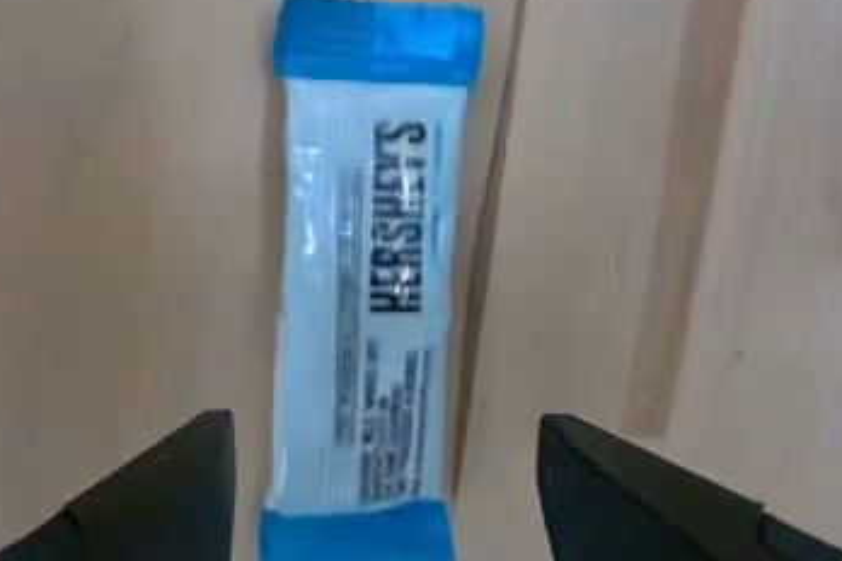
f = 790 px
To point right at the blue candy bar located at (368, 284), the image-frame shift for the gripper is up.
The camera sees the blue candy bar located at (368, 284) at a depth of 5.1 in.
